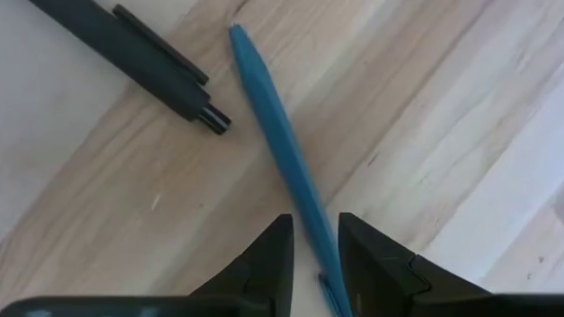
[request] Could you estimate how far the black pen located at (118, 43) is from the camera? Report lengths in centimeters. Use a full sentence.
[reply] By my estimate, the black pen located at (118, 43) is 8.7 centimeters from the camera.
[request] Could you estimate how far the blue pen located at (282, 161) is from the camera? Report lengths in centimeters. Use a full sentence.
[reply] By my estimate, the blue pen located at (282, 161) is 11.2 centimeters from the camera.
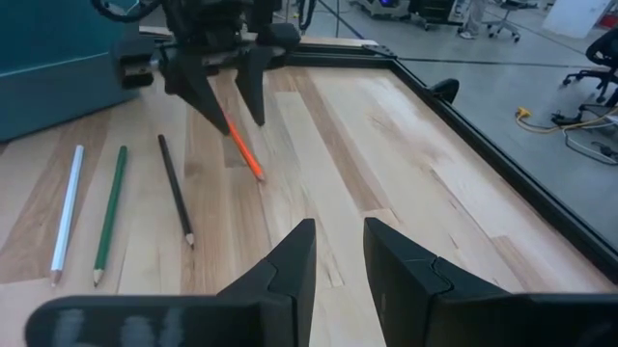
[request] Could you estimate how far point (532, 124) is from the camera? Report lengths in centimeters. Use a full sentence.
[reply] By my estimate, point (532, 124) is 269.1 centimeters from the camera.
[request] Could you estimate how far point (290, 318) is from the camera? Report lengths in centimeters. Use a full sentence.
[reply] By my estimate, point (290, 318) is 5.4 centimeters from the camera.
